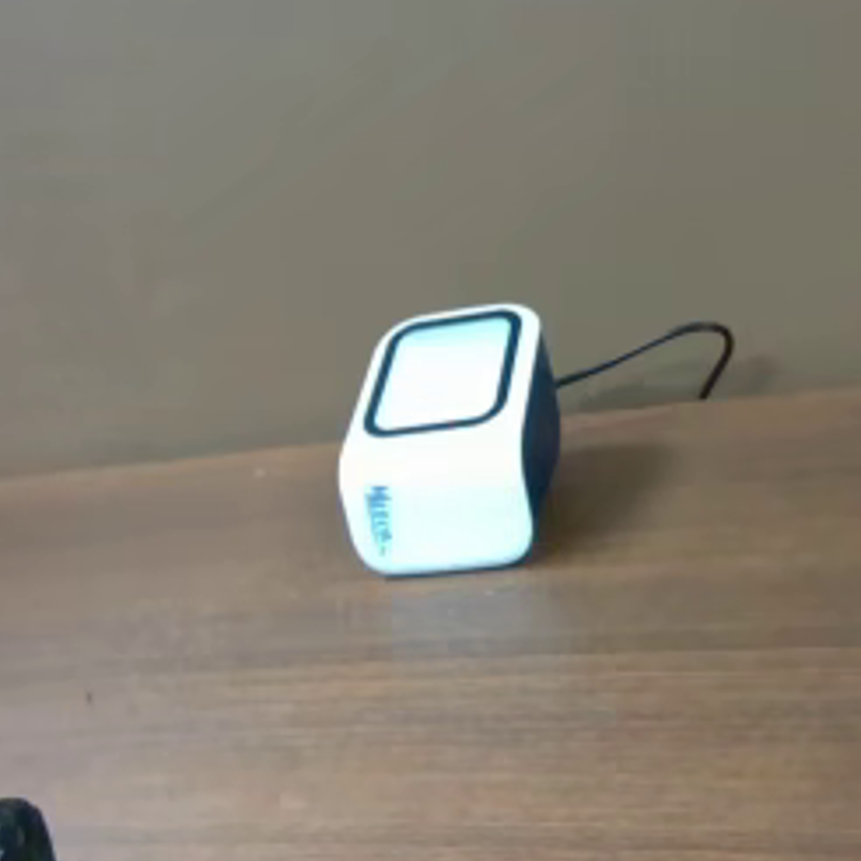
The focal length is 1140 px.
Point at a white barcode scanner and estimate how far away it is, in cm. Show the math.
Position in the image: (456, 421)
Endpoints: (348, 439), (558, 439)
Size in pixels = 558 − 348 = 210 px
True size ≈ 9.9 cm
Depth = focal length × true size ÷ size in pixels = 1140 × 9.9 ÷ 210 = 53.7 cm
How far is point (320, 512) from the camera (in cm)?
62.8
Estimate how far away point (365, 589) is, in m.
0.537
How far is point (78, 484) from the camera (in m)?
0.743
